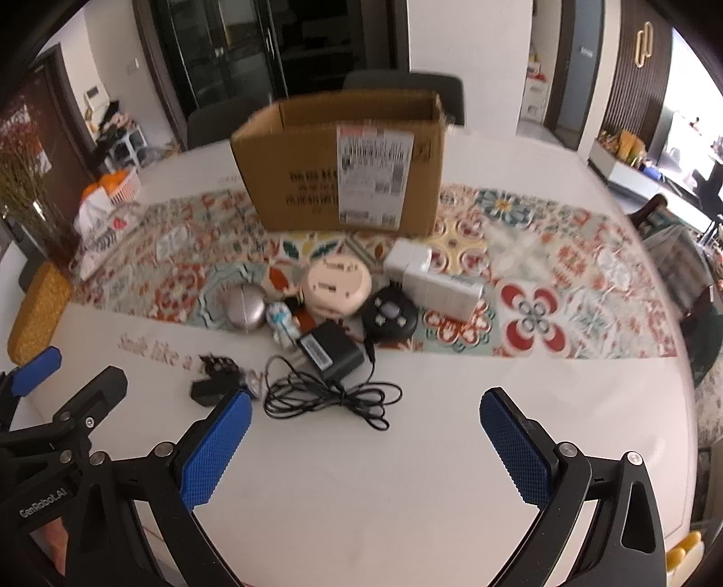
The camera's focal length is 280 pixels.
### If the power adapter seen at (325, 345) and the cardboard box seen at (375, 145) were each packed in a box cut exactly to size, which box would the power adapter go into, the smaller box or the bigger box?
the smaller box

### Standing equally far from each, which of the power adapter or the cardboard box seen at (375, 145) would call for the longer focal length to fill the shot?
the power adapter

